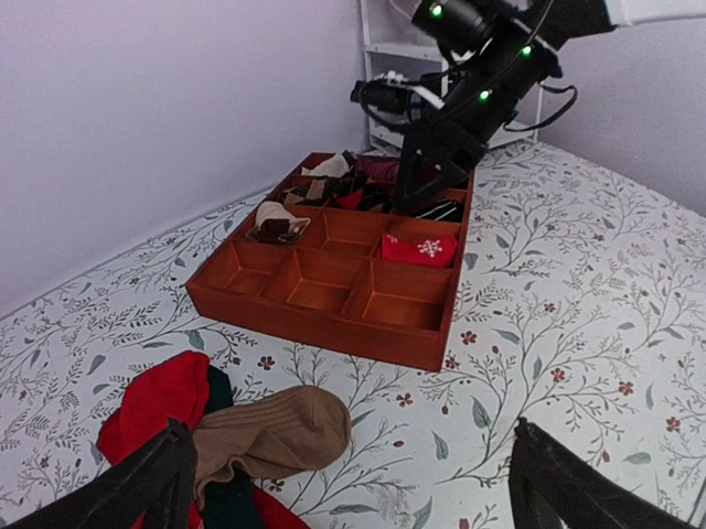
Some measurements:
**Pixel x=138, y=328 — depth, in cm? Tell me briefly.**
Pixel x=138, y=328 sits 39.4 centimeters from the camera.

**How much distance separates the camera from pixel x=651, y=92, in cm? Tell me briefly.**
Pixel x=651, y=92 has a depth from the camera of 50.8 centimeters.

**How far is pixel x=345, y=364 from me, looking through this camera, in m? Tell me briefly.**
The estimated depth of pixel x=345, y=364 from the camera is 0.340 meters.

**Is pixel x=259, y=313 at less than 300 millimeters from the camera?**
no

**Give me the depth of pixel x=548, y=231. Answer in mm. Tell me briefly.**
Along the camera's viewing axis, pixel x=548, y=231 is 470 millimeters out.

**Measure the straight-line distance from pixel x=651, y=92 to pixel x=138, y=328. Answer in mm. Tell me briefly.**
The vector from pixel x=651, y=92 to pixel x=138, y=328 has a length of 927 millimeters.

